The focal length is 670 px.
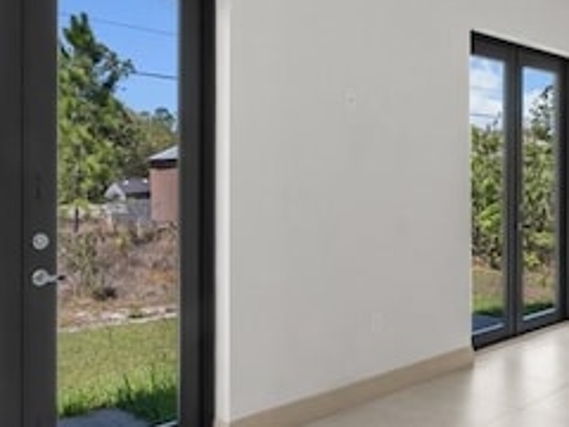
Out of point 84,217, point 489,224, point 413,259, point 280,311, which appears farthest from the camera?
point 489,224

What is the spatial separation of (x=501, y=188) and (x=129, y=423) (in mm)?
3451

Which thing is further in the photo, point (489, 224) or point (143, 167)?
point (489, 224)

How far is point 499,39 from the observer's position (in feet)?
16.9

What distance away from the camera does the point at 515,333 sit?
5.51 metres

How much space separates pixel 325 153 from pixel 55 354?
1699 mm

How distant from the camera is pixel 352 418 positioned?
3.75m

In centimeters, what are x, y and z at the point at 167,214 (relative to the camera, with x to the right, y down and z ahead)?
(-56, 0, 324)

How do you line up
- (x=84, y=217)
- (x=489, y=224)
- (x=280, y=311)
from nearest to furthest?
(x=84, y=217) → (x=280, y=311) → (x=489, y=224)

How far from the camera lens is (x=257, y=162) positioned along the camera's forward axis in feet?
11.0

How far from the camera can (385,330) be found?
4.09m

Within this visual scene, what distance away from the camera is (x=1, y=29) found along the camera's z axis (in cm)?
264

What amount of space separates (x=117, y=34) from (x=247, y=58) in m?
0.64

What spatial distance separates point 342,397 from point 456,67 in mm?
2281

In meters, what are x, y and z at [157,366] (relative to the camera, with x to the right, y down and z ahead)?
(-0.60, 0.72, 3.29)

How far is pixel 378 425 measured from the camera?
3.63 metres

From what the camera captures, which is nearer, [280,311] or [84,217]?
[84,217]

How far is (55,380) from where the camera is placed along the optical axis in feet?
9.48

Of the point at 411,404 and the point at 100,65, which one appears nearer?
the point at 100,65

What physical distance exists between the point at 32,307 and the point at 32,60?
3.30ft

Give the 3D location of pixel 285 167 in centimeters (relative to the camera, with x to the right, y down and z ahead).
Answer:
(1, -25, 349)

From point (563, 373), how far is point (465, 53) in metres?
2.25

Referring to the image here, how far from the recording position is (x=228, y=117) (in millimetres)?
3235
